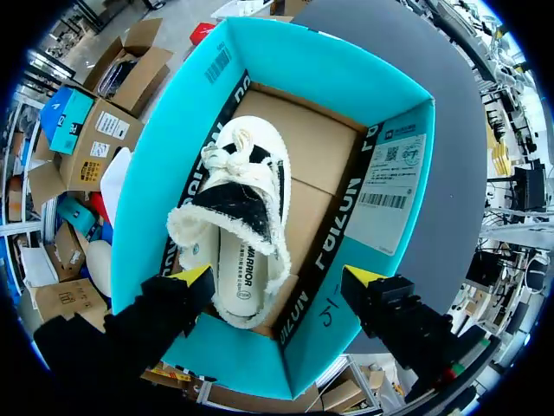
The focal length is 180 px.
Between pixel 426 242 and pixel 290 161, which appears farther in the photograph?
pixel 426 242

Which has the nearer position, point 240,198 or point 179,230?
point 179,230

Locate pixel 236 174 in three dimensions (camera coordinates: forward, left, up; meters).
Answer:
(0.157, 0.037, 0.026)

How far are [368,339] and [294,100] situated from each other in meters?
0.458

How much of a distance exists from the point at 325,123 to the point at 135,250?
28.5 centimetres

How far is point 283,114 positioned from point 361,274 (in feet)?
0.751

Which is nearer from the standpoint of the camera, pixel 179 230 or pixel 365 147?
pixel 179 230

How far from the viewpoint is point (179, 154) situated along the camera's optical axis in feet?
0.511

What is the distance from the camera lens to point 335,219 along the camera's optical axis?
0.218 metres

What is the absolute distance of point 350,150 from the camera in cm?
24.4

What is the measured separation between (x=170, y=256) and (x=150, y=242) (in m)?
0.058

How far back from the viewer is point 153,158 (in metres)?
0.123

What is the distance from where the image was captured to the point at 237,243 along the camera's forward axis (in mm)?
202

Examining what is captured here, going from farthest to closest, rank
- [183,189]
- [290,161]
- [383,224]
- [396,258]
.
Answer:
1. [290,161]
2. [183,189]
3. [383,224]
4. [396,258]

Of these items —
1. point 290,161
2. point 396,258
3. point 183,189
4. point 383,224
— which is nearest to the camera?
point 396,258

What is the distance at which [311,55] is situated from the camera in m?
0.131

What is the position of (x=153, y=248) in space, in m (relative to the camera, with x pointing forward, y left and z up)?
(0.167, 0.140, -0.050)

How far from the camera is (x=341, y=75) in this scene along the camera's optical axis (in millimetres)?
144

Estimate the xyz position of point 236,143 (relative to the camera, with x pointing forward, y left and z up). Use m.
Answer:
(0.160, 0.039, 0.056)

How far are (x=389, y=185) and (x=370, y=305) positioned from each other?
121 millimetres

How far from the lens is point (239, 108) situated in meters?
0.238

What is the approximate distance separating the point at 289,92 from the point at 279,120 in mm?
44

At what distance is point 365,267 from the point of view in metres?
0.138
